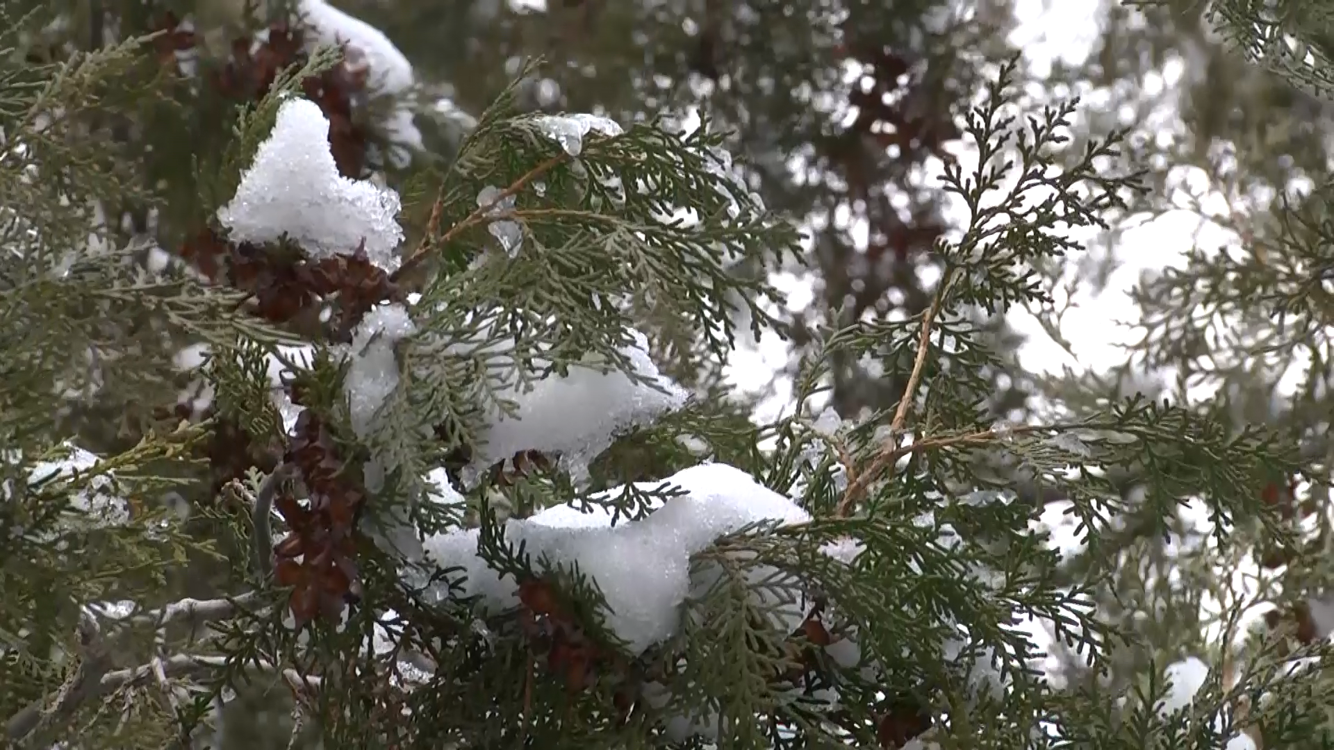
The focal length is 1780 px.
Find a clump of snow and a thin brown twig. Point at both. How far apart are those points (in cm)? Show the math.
Clump of snow: pixel (626, 548), depth ~ 52.8 cm
Thin brown twig: pixel (900, 411), depth ~ 58.9 cm
Offset in the image plane ~ 9.7 cm
Depth offset = 58.9 - 52.8 = 6.1 cm
Total distance = sqrt(offset in the image plane**2 + depth offset**2) = sqrt(9.7**2 + 6.1**2) = 11.5 cm
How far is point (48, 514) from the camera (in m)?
0.532
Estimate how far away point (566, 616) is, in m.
0.516
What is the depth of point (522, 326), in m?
0.510
